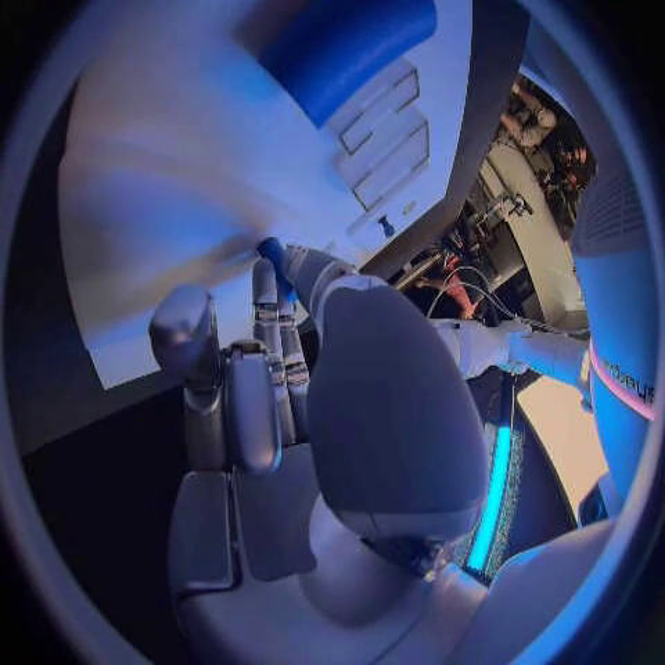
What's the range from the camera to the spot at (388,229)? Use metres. 0.201 metres.
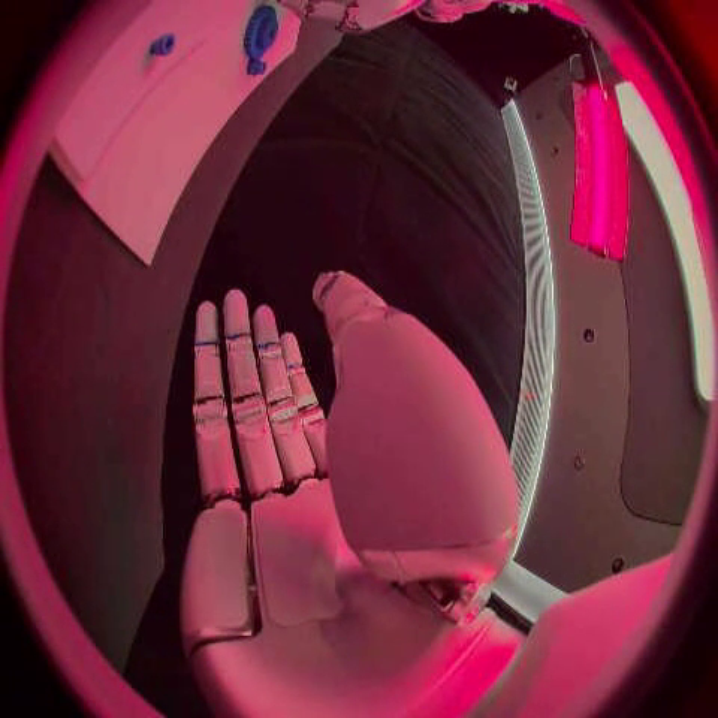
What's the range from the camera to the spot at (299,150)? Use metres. 0.278 metres.
